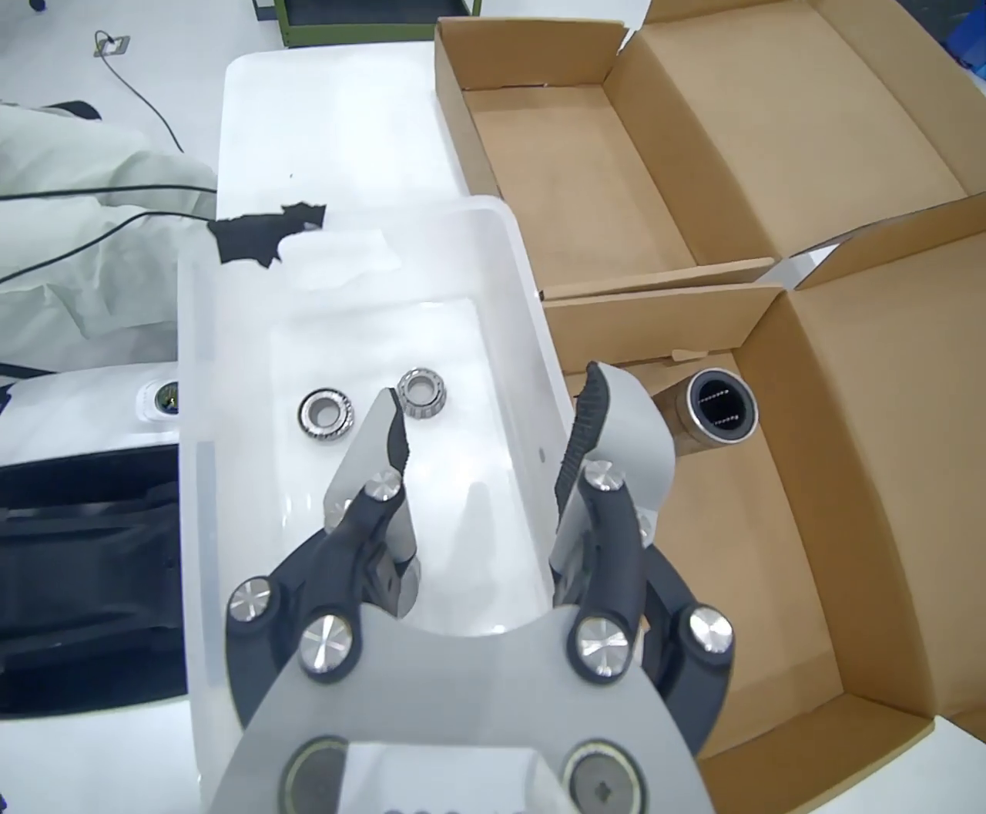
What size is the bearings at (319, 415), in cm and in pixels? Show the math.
Physical size ≈ 3.7 cm
Opposite edges: (298, 415), (353, 415)
Size in the image = 353 - 298 = 55 px
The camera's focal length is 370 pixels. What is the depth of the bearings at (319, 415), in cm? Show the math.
Distance from the camera = focal length * physical size / size in the image = 370 * 3.7 / 55 = 24.9 cm
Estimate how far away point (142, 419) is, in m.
0.458
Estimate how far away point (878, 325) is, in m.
0.233
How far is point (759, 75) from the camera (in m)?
0.324
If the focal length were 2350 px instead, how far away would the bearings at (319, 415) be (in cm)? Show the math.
Distance from the camera = focal length * physical size / size in the image = 2350 * 3.7 / 55 = 158.1 cm
